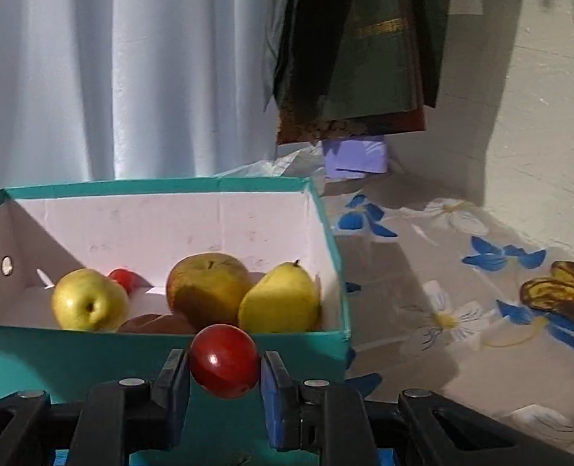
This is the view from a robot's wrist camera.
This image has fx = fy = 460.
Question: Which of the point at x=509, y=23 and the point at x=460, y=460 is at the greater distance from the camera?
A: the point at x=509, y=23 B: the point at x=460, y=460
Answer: A

